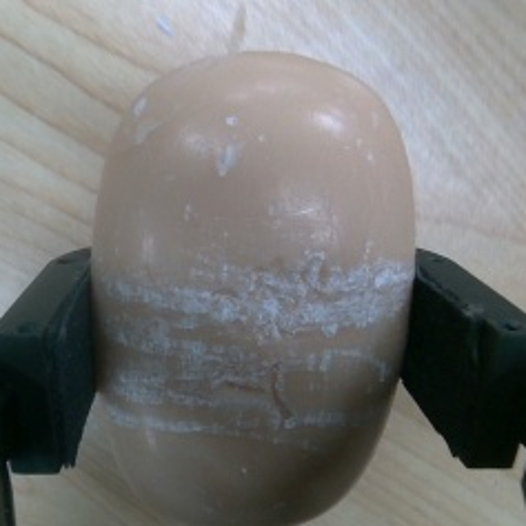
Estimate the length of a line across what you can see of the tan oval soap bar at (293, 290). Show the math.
Real span ~ 4.9 cm
Edge pixels: (94, 290), (409, 290)
Span in the image = 409 - 94 = 315 px
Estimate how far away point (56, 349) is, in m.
0.066
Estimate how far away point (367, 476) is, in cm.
13.1
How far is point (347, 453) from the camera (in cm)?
7.8
